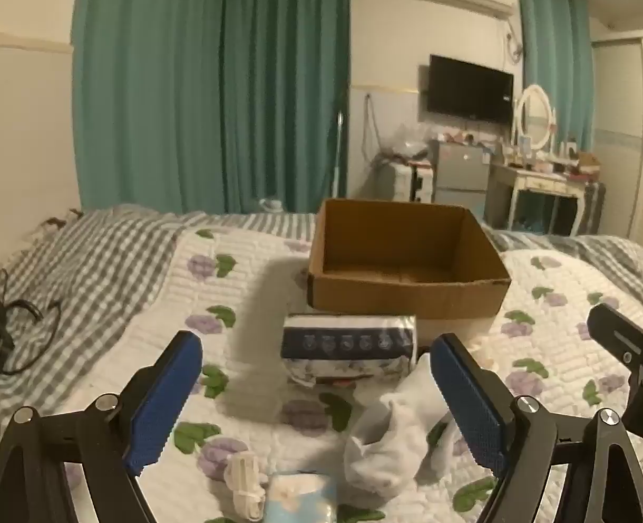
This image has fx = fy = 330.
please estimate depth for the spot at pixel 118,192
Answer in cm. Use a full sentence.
The camera is separated from the spot at pixel 118,192 by 99.8 cm.
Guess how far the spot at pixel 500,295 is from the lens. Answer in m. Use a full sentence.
The spot at pixel 500,295 lies at roughly 0.300 m from the camera.
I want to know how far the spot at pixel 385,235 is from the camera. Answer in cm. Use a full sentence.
From the viewpoint of this photo, the spot at pixel 385,235 is 46.8 cm away.
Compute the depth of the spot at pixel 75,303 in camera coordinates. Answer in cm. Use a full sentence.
From the lens, the spot at pixel 75,303 is about 30.8 cm away.
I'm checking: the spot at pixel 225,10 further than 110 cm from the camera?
yes
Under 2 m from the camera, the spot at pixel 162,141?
yes
